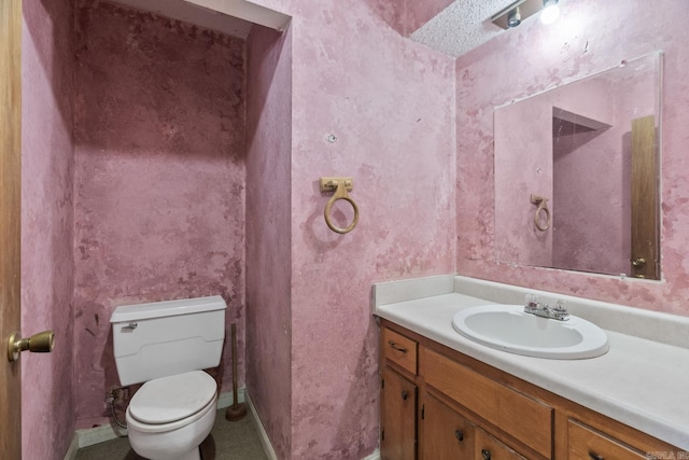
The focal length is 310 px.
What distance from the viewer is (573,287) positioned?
1.31 m

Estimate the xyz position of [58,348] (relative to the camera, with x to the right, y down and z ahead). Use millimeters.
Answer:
(-1361, 564, 1456)

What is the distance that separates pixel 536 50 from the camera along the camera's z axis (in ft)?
4.64

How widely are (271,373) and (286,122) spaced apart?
126 centimetres

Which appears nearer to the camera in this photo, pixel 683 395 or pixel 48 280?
pixel 683 395

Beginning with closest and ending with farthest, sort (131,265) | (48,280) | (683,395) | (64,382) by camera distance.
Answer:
(683,395) < (48,280) < (64,382) < (131,265)

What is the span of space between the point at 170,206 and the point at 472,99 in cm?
193

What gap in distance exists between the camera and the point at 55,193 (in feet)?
4.60

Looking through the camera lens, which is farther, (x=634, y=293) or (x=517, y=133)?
(x=517, y=133)

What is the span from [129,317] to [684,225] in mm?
2427

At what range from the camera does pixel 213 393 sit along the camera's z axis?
4.96 ft

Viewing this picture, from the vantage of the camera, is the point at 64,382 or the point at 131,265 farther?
the point at 131,265

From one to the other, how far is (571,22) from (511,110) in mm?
388

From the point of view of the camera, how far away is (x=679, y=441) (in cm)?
60

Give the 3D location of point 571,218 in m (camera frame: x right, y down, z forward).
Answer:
(0.99, -0.05, 1.34)

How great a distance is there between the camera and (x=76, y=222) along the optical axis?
172 cm

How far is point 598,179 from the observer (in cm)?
126

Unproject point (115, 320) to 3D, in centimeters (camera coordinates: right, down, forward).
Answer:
(-121, 48, 162)

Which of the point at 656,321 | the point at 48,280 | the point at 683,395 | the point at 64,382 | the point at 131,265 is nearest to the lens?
the point at 683,395

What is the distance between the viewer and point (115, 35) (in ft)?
5.93

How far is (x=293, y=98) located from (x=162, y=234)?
4.17ft

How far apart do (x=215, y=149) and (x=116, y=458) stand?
6.17 feet

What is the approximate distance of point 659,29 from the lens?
42.1 inches
